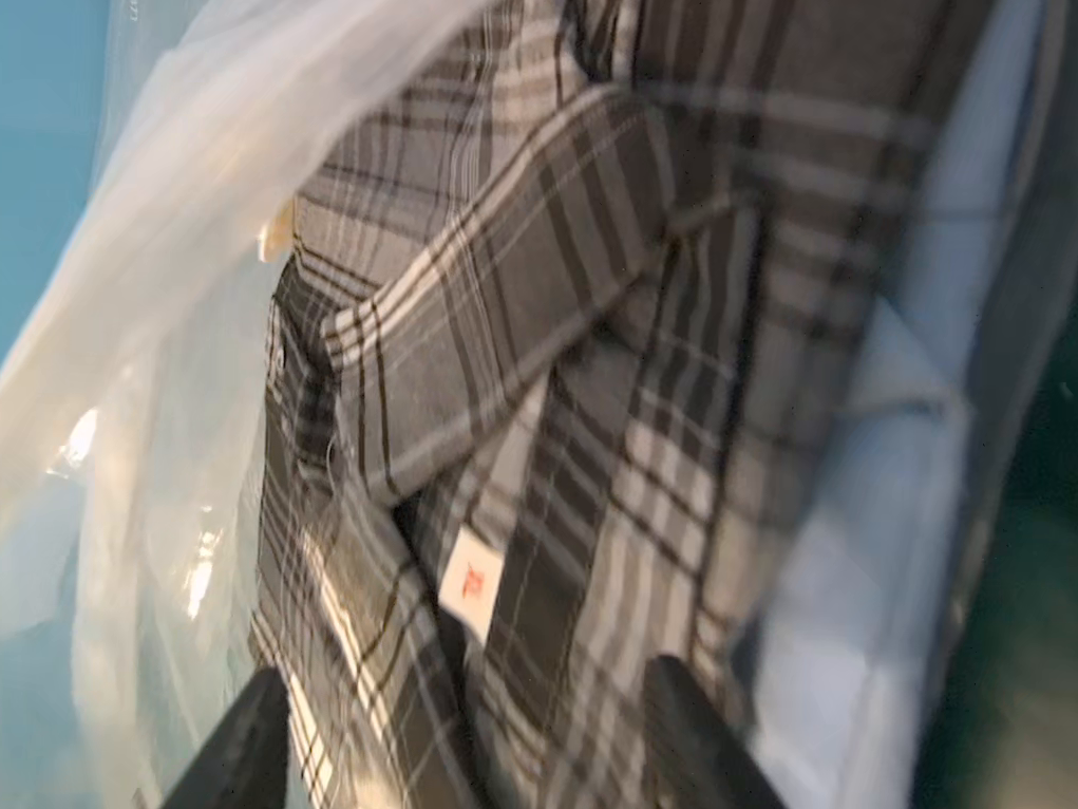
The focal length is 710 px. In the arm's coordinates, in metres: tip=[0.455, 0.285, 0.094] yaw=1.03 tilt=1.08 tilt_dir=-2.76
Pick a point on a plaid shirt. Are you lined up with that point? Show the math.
Plaid shirt: pixel (745, 149)
Going straight down, the gripper lands at: (668, 664)
Error right in the picture ≈ 0.015 m
Error up in the picture ≈ 0.081 m
Picture right, in the arm's axes = (cos(yaw), sin(yaw)) = (cos(1.03), sin(1.03)) = (0.515, 0.857)
Picture up, in the arm's axes = (-sin(yaw), cos(yaw)) = (-0.857, 0.515)
Move = error right * picture right + error up * picture up = 0.015 * (0.515, 0.857) + 0.081 * (-0.857, 0.515) = (-0.062, 0.055) m
New position = tip + move = (0.455, 0.285) + (-0.062, 0.055) = (0.393, 0.340) m
Distance to move = sqrt((-0.062)^2 + 0.055^2) = 0.083 m
Lined up (within 0.02 m)? 0.083 >= 0.02, so no
